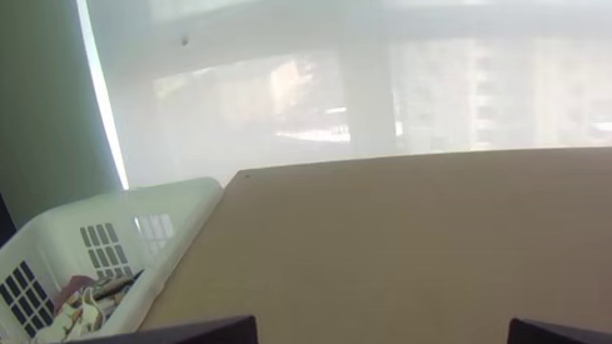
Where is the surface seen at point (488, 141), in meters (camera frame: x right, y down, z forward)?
(0.328, -0.060, 0.732)

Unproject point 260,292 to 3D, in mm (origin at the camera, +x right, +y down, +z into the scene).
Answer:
(-40, 100, 353)

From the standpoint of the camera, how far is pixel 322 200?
0.488 m

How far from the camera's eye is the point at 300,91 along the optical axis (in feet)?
2.549

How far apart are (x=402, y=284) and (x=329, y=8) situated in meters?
0.534

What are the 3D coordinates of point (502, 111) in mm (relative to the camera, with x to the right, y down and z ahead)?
(343, -114, 706)

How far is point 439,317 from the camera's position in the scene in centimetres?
28.1

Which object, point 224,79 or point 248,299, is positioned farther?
point 224,79

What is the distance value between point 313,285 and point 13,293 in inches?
21.57

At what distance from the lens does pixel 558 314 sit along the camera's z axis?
0.250m

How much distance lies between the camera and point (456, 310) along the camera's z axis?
28.2 cm

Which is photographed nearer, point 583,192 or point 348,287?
point 348,287

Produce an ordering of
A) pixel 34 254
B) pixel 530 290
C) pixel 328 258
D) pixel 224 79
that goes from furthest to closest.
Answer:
pixel 224 79, pixel 34 254, pixel 328 258, pixel 530 290

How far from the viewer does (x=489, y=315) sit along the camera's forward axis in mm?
269

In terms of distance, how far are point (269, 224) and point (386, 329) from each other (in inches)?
8.21

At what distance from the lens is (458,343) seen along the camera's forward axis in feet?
0.831

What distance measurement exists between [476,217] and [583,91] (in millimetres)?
460

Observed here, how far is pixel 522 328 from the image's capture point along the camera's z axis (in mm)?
88

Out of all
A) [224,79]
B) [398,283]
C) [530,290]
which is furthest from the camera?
[224,79]

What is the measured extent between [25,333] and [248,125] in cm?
55.7

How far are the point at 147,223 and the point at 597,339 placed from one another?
642mm

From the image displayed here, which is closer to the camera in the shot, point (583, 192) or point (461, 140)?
point (583, 192)

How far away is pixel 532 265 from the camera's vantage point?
307mm
